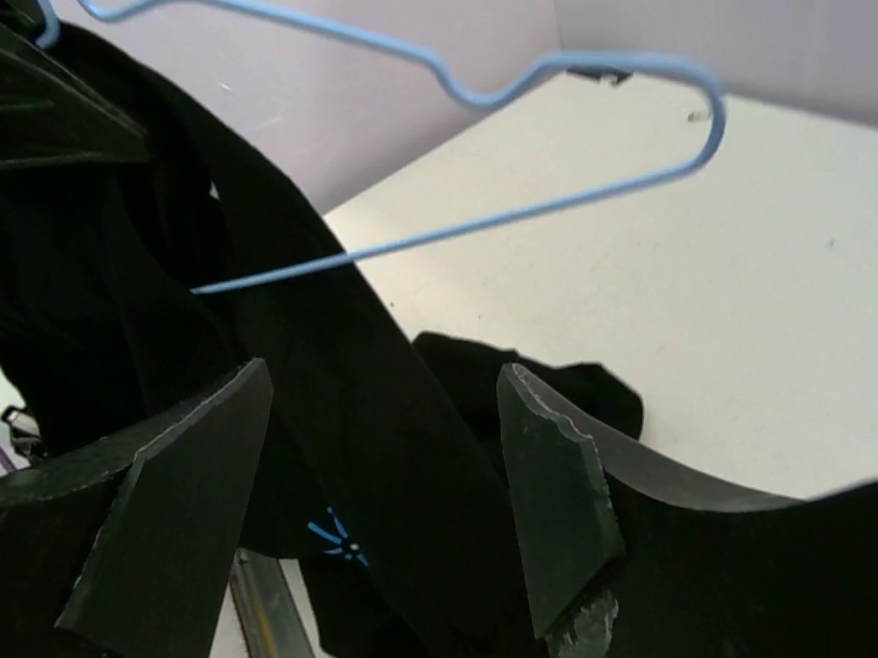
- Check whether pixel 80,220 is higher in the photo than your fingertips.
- Yes
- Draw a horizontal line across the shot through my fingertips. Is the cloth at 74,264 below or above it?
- Above
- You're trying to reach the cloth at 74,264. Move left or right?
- Left
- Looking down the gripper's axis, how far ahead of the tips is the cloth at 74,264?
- 4.2 in
